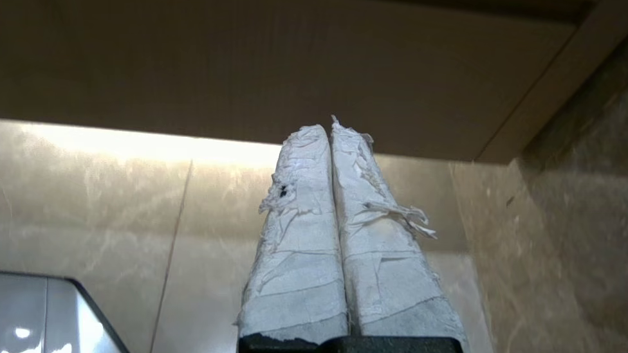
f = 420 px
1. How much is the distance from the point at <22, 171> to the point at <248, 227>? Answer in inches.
Estimated: 18.5 in.
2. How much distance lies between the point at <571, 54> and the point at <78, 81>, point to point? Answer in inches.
Just about 24.6 in.
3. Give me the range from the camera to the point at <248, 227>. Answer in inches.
Maybe 31.8 in.
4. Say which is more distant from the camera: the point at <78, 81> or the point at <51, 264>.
The point at <51, 264> is deeper.
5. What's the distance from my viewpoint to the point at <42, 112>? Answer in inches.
The point at <42, 112> sits about 22.1 in away.
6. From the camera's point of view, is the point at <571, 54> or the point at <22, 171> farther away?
The more distant is the point at <22, 171>.
